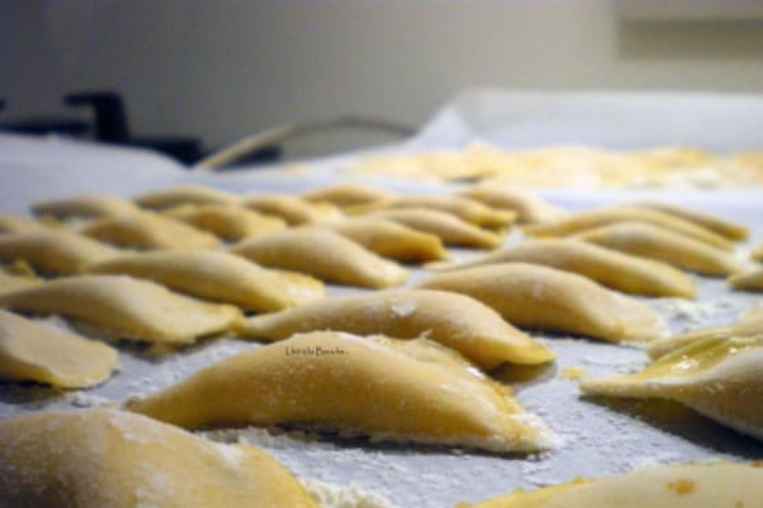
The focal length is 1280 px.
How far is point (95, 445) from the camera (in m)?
0.189
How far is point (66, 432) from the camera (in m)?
0.193
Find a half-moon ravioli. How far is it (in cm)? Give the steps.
Location: (354, 393)
Opposite edges: (128, 401), (530, 418)
Apparent size = sqrt((530 - 128)^2 + (418 - 401)^2) = 402 px
Real size: about 7.0 cm
Depth = focal length * real size / apparent size = 1280 * 7.0 / 402 = 22.3 cm
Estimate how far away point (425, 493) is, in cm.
20.2
